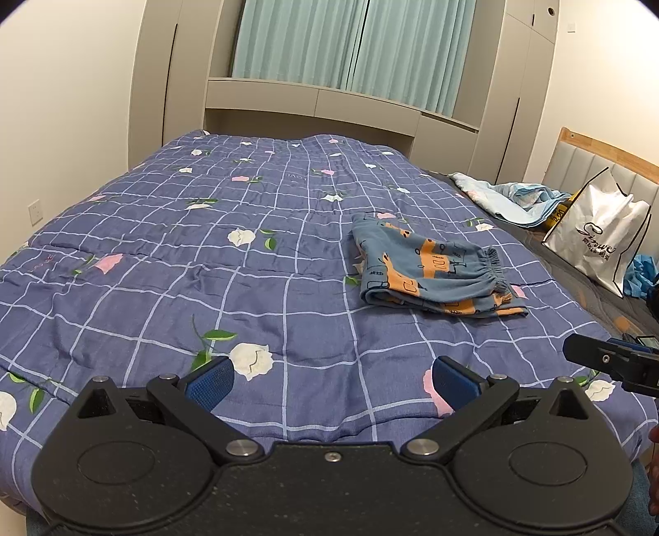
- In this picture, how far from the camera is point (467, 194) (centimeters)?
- 116.3 cm
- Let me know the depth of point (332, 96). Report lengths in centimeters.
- 162.5 cm
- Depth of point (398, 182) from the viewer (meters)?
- 0.879 m
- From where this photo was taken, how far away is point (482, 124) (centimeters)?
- 176.9 cm
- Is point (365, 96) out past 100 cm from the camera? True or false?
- true
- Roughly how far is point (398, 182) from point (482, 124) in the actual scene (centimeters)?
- 147.6 cm
